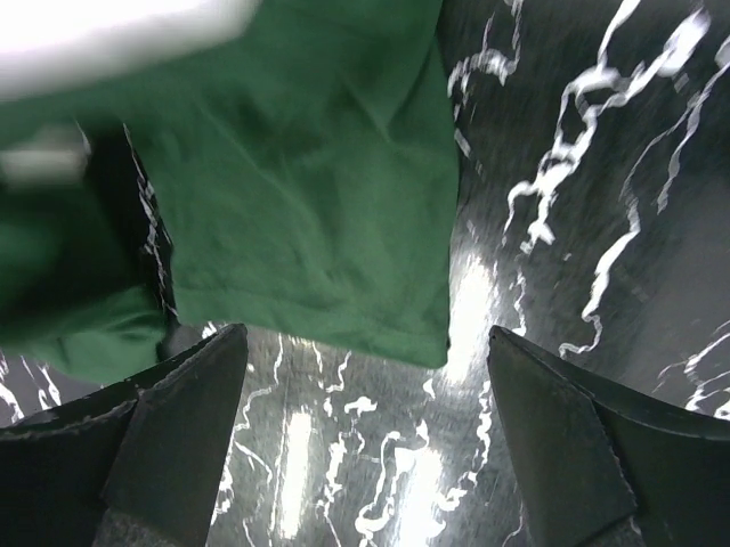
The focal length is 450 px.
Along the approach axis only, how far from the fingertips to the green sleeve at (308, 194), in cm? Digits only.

11.8

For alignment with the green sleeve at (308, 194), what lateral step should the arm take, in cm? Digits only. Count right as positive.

-3.2

